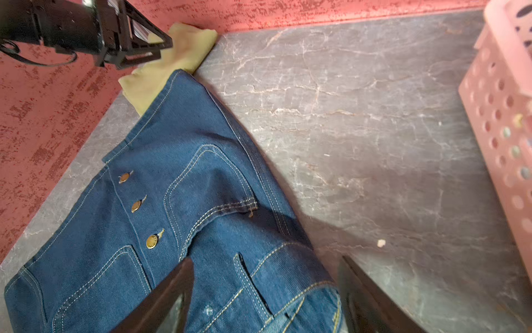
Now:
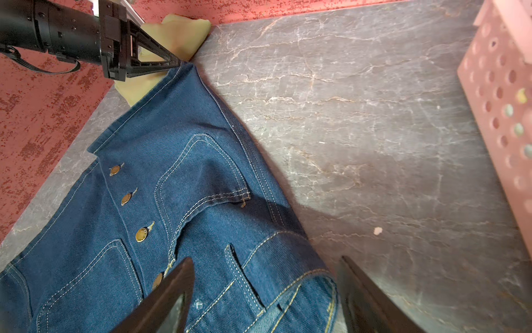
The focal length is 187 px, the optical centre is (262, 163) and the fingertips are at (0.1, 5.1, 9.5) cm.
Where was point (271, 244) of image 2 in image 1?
[279, 255]
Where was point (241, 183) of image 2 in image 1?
[248, 192]
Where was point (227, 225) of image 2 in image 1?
[236, 235]
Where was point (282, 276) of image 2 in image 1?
[290, 286]
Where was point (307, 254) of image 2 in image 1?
[314, 266]
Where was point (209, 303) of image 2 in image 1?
[219, 309]
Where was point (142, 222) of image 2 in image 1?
[152, 229]
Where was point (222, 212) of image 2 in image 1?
[231, 222]
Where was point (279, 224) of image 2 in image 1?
[286, 234]
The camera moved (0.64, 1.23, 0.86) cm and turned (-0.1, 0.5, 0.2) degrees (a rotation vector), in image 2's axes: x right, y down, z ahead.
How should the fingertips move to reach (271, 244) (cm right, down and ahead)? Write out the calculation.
Same point in image 1: (279, 255)
Lens distortion: small, but non-square pixels can throw off triangulation
Depth ≈ 15.3 cm
Right of the camera ≈ 0.8 cm
Down from the camera ≈ 6.2 cm
Offset = (right, down, depth) - fingertips = (0.8, 6.2, 15.3) - (0.1, 5.1, 9.5) = (0.7, 1.1, 5.8) cm
Would the fingertips close on that exact spot? no
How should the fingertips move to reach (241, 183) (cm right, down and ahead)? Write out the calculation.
Same point in image 1: (248, 192)
Lens distortion: small, but non-square pixels can throw off triangulation
Depth ≈ 22.4 cm
Right of the camera ≈ -2.6 cm
Down from the camera ≈ 2.2 cm
Offset = (right, down, depth) - fingertips = (-2.6, 2.2, 22.4) - (0.1, 5.1, 9.5) = (-2.7, -2.9, 12.9) cm
Would the fingertips close on that exact spot? no
